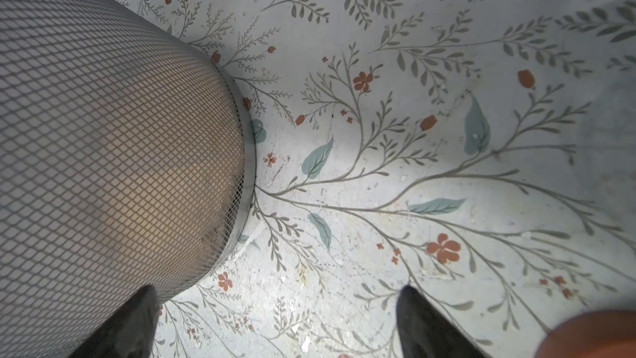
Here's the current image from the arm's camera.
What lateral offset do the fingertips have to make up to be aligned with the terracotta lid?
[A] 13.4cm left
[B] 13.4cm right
B
